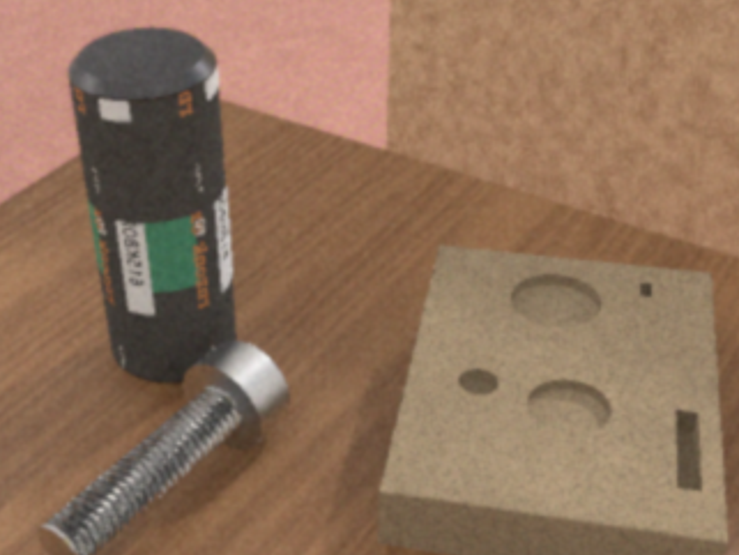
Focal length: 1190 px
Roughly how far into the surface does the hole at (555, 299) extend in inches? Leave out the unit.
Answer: 0.2
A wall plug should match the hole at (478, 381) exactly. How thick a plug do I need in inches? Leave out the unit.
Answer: 0.6
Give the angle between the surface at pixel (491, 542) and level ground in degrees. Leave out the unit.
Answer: 90
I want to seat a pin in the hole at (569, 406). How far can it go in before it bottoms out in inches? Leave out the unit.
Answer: 0.2
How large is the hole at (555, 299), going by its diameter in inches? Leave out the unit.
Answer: 1.4
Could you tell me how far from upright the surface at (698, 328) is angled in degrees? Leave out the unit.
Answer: 90
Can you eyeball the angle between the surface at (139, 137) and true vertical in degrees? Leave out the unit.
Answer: 0
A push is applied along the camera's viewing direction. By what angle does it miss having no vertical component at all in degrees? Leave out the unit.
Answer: 35
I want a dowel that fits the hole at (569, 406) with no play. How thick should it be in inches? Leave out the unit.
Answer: 1.2
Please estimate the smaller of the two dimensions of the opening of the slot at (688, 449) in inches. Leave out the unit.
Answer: 0.3
